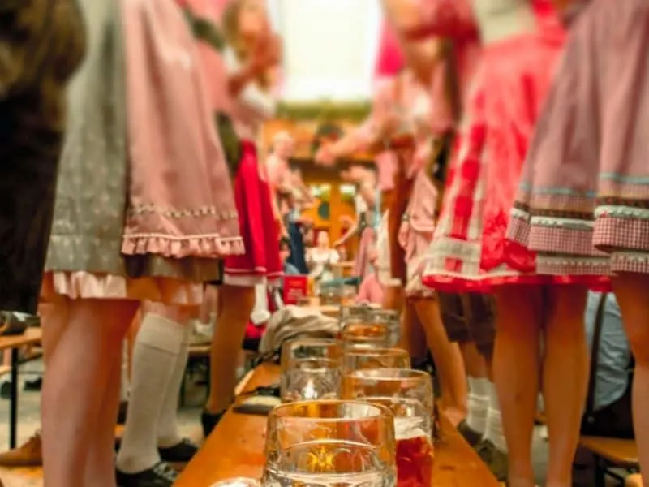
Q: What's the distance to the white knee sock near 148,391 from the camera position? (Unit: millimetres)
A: Roughly 2779 millimetres from the viewpoint.
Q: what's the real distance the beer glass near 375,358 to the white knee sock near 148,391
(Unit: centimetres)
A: roughly 77 centimetres
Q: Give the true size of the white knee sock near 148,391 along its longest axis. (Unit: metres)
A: About 0.35 metres, I think.
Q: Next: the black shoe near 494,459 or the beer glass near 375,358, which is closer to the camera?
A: That's the beer glass.
